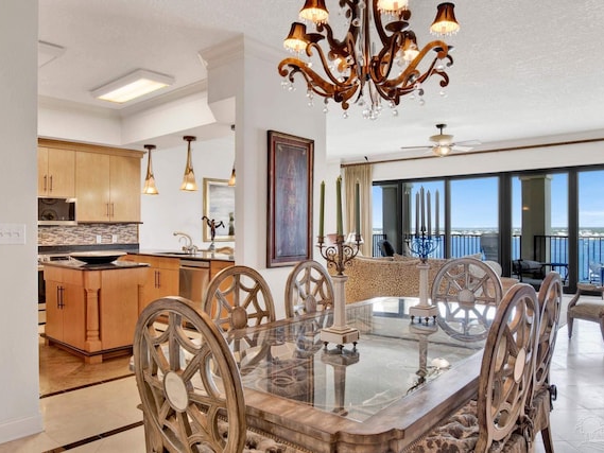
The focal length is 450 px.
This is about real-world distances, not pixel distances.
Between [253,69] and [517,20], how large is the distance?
6.67ft

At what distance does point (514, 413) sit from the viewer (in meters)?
1.50

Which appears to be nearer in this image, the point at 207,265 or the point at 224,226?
the point at 207,265

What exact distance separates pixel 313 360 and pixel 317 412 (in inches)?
18.0

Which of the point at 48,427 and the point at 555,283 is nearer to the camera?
the point at 555,283

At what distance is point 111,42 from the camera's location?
12.0ft

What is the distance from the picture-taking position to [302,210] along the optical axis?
4145 millimetres

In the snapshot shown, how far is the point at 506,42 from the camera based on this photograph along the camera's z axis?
3739 millimetres

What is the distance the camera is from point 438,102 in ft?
18.3

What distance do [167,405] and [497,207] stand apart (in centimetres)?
834

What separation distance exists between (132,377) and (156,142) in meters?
3.26

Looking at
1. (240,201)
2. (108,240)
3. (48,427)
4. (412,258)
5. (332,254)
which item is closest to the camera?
(332,254)

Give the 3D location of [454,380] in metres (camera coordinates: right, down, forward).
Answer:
(0.49, 0.49, 1.45)

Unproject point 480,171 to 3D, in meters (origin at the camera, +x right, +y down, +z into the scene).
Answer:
(3.33, -1.03, 8.50)

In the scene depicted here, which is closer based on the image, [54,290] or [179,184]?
[54,290]

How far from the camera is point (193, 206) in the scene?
314 inches

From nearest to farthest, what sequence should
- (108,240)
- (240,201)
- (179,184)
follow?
(240,201)
(108,240)
(179,184)

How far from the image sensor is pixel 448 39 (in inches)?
147

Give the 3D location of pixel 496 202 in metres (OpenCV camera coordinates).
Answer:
(3.65, -0.46, 8.55)

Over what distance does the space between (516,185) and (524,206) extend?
0.41 metres

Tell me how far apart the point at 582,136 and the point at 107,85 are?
7.12 m

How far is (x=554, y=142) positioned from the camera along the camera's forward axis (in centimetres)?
767

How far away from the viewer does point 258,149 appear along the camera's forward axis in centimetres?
377
